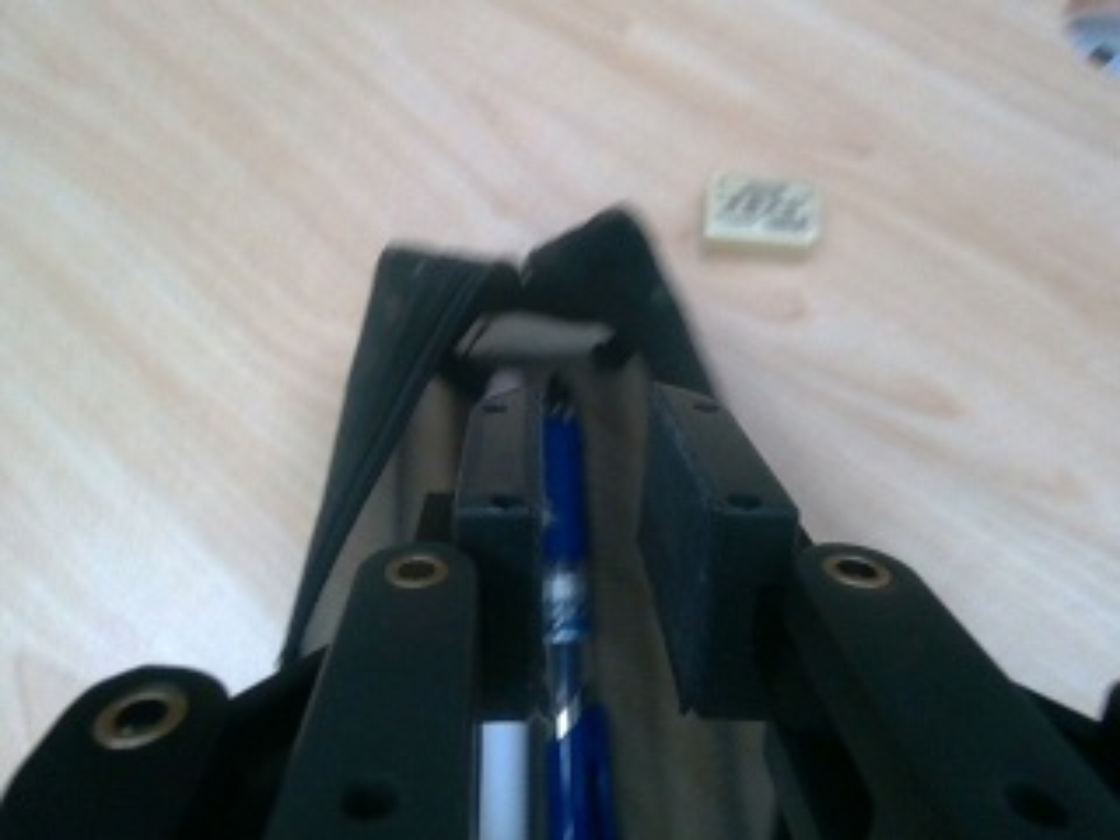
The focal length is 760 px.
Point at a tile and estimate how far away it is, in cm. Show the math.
Position in the image: (764, 208)
Edge pixels: (701, 215), (820, 215)
Size in pixels = 820 - 701 = 119 px
True size ≈ 3.5 cm
Depth = focal length × true size / size in pixels = 760 × 3.5 / 119 = 22.4 cm
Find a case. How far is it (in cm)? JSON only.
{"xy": [379, 400], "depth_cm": 15.1}
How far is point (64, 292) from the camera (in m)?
0.253
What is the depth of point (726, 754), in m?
0.184
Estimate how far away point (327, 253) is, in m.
0.250
